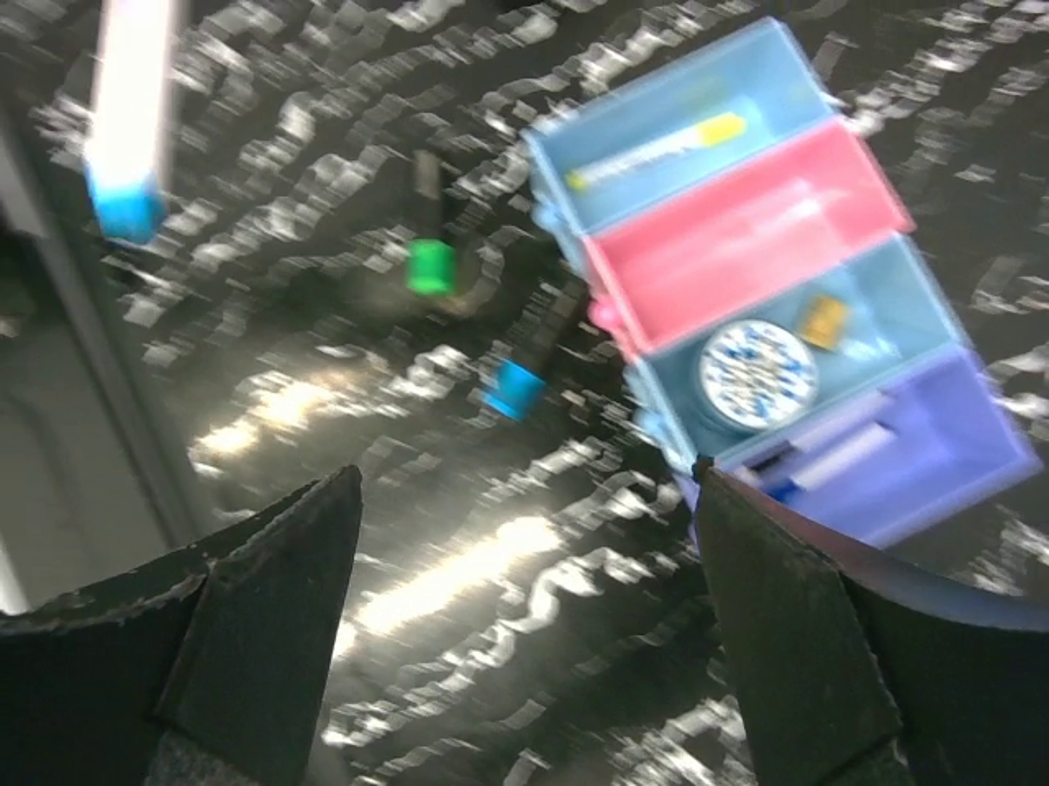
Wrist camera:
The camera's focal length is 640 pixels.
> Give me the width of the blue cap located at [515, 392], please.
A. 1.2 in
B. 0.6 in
A. 1.2 in
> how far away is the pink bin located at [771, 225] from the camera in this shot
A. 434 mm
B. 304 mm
A. 434 mm
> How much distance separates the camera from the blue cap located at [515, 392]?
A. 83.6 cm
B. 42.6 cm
B. 42.6 cm
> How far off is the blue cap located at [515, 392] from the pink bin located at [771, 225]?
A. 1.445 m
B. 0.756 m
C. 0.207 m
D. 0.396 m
C. 0.207 m
